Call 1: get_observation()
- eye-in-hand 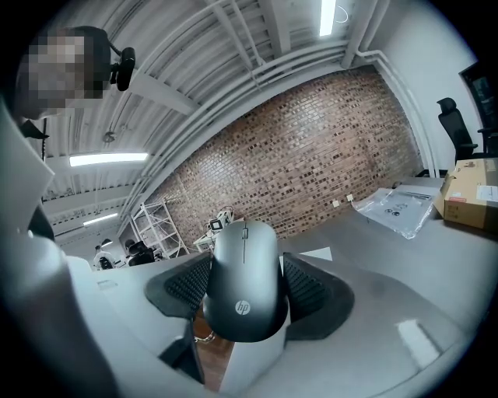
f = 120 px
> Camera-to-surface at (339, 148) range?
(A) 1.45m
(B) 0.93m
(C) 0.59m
(A)
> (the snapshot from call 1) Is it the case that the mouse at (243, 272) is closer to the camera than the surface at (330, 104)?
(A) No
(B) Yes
(B)
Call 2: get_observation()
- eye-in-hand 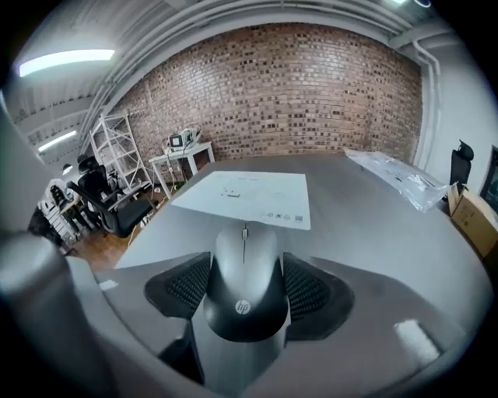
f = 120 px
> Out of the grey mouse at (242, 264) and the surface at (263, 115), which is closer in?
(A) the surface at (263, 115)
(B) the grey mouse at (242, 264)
(B)
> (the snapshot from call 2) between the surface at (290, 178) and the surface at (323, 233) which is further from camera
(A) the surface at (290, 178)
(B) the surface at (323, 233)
(A)
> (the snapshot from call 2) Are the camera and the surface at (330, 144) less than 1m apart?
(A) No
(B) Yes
(A)
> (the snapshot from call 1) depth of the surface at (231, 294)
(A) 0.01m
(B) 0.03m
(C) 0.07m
(C)
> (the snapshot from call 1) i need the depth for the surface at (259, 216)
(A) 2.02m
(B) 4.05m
(A)
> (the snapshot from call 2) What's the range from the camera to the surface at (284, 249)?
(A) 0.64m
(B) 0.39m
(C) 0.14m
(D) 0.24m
(C)
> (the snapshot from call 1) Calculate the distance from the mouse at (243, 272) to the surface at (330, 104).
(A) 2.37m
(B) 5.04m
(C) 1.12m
(A)
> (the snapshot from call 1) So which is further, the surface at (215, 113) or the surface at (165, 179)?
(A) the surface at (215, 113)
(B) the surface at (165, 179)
(B)
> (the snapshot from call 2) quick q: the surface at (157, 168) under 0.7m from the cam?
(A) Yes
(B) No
(B)
